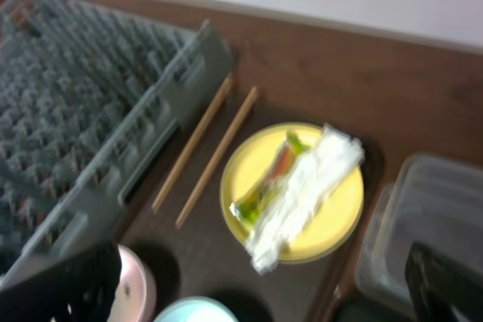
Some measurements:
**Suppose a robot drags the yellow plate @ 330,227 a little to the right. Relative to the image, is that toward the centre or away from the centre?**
Away from the centre.

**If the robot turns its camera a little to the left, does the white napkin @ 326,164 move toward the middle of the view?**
No.

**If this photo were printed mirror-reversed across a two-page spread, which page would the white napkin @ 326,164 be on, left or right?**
Left.

